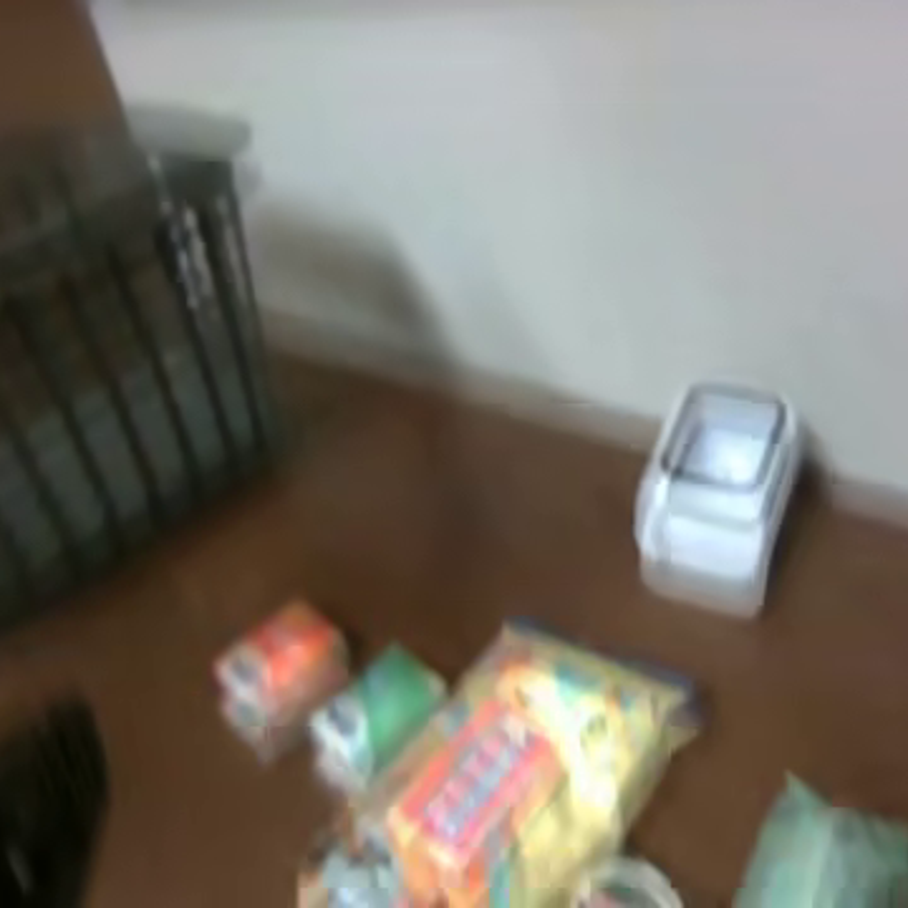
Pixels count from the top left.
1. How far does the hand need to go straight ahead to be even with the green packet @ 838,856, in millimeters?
195 millimeters
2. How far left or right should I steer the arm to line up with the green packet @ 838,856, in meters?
0.156 meters to the right
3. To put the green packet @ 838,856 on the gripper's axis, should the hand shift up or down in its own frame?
down
